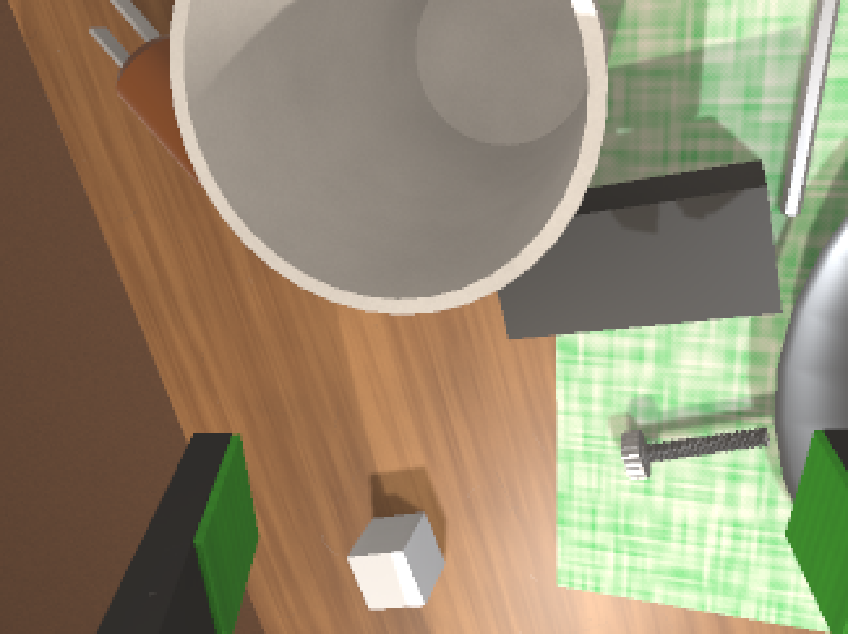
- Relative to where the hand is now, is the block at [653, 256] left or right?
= right
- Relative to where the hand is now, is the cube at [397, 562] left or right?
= left
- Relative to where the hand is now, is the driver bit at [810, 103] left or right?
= right
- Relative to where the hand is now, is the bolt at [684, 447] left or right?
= right
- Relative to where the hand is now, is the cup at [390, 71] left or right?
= left
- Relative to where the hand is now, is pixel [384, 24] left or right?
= left
